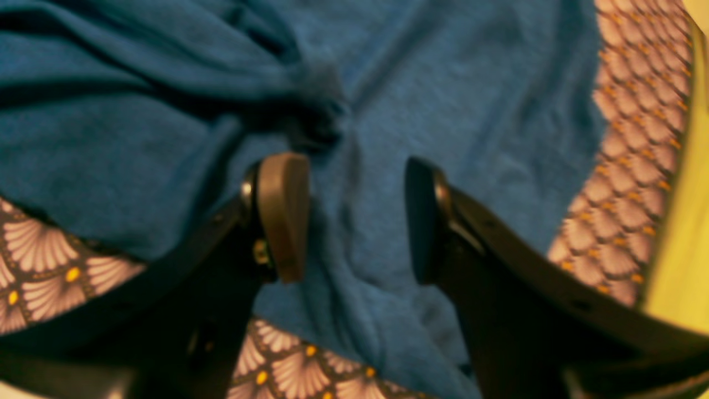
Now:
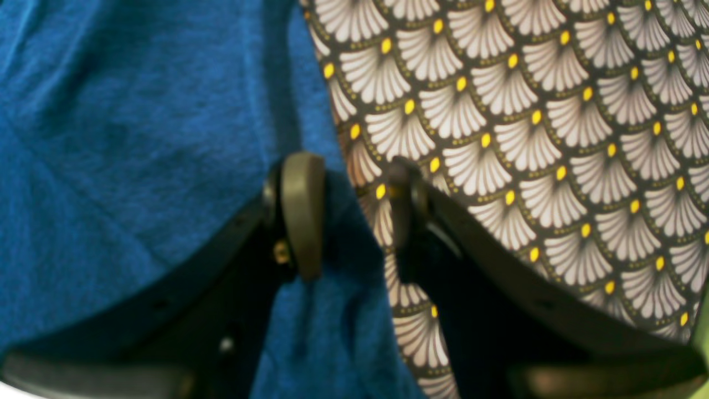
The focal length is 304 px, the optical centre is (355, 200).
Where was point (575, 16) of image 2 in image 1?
[606, 43]
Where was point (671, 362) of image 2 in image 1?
on the gripper
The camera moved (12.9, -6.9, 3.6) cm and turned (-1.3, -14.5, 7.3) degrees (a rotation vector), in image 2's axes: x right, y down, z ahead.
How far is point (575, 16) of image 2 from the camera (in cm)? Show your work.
Same point in image 1: (606, 43)
Lens distortion: small
With the camera's turn undone = (606, 43) rotated by (1.3, 14.5, -7.3) degrees = (746, -62)
Parallax in x = 746 - 575 = 171 px
Pixels from centre = 746 - 355 = 391 px
Depth = (focal length * move right - pixels from centre * move ahead) / parallax = (304 * 12.9 - 391 * 3.6) / 171 = (3921.6 - 1407.6) / 171 = 2514 / 171 = 14.7 cm
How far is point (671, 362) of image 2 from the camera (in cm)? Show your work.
Same point in image 1: it moves with the camera, so can't triangulate
Depth by eye ≈ 4.2 cm
